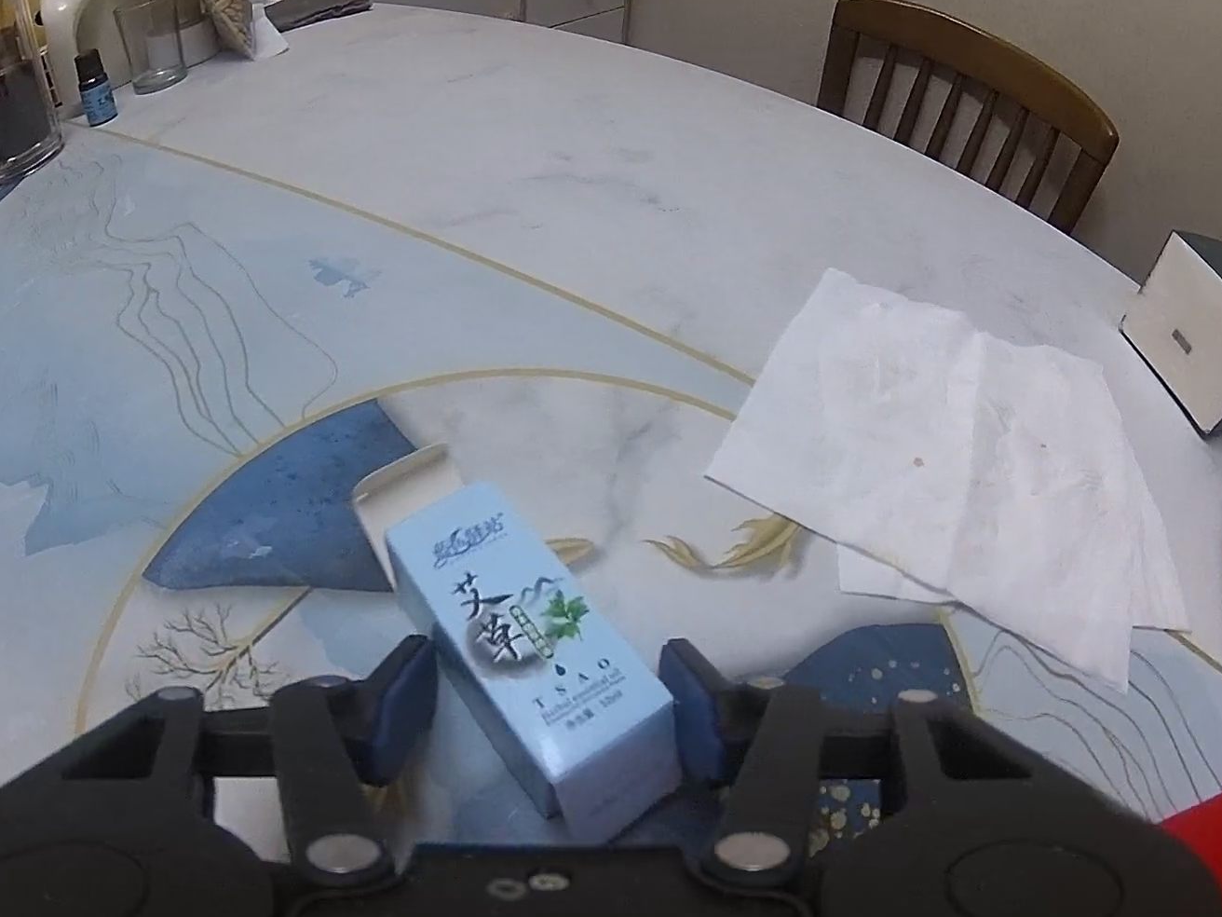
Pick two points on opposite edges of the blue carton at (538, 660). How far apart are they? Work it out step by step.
Actual size ≈ 8.2 cm
Edge pixels: (428, 506), (646, 810)
Size in the image = √((646 - 428)² + (810 - 506)²) = 374 px
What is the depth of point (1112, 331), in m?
0.288
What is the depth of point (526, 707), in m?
0.124
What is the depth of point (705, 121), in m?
0.379
